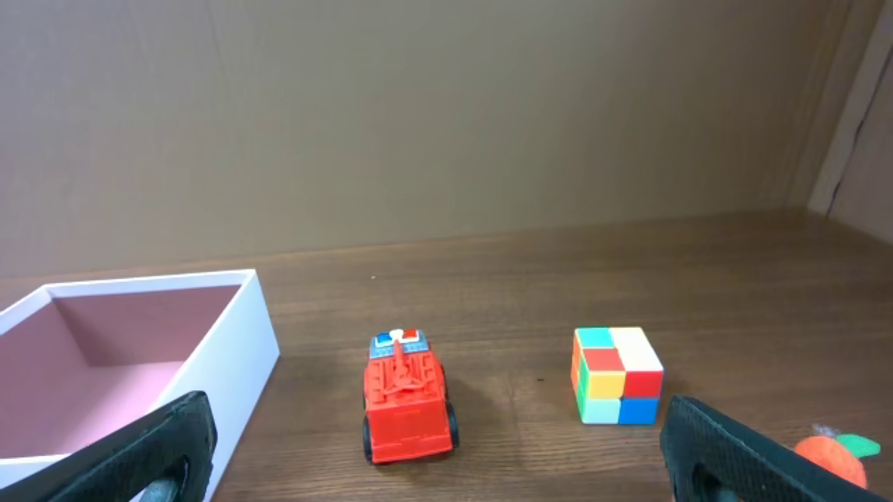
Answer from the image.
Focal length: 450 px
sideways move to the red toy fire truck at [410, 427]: left: 0.02 metres
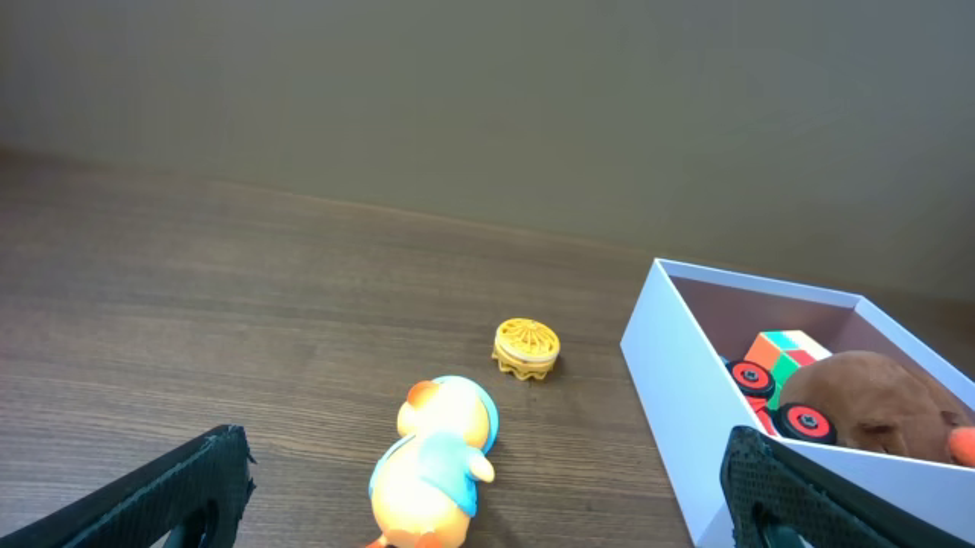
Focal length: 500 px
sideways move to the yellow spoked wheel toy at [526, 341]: right: 0.03 metres
